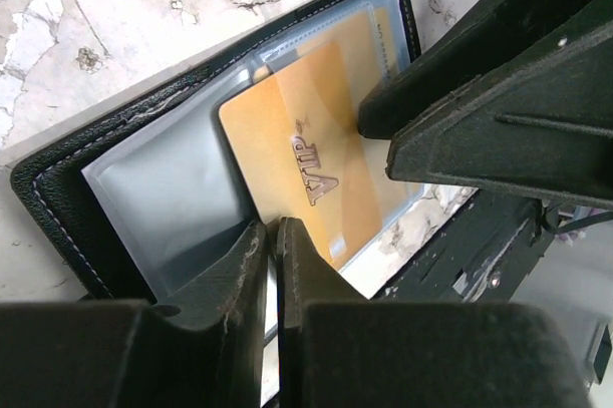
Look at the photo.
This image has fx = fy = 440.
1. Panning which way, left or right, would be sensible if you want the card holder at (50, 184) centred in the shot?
Left
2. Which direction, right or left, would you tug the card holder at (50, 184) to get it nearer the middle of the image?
Right
